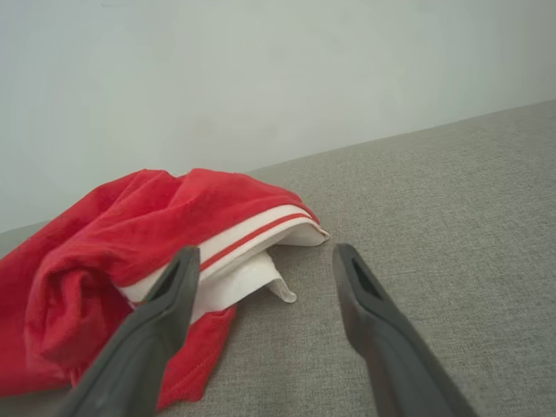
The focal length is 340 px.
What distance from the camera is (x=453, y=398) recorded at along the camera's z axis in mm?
59

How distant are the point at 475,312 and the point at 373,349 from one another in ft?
0.406

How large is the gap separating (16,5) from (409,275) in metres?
0.642

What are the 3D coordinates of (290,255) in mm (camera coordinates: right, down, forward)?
(9, 34, 240)

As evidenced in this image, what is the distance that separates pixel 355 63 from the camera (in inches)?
19.17

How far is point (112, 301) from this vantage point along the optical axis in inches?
7.00

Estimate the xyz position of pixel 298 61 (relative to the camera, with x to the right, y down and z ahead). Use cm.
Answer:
(3.0, -21.3, 49.1)

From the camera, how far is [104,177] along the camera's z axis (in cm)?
61.3

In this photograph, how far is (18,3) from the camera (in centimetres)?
48.1

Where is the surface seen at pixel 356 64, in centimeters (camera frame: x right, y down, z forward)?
(11.2, -20.7, 48.7)

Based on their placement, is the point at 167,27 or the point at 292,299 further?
the point at 167,27

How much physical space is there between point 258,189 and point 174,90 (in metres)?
0.385

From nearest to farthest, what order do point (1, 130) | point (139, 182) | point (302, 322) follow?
point (302, 322), point (139, 182), point (1, 130)

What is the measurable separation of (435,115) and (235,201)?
0.427 meters

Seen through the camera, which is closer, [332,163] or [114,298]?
[114,298]

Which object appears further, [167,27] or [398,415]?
[167,27]

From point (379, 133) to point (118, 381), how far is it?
20.83 inches

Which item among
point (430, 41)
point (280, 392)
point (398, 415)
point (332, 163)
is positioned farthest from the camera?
point (430, 41)

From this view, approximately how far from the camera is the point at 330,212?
271 mm

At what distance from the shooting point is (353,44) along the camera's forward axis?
18.68 inches

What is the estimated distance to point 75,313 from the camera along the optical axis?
162 mm

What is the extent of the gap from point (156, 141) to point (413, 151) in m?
0.419

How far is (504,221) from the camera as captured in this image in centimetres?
21.3
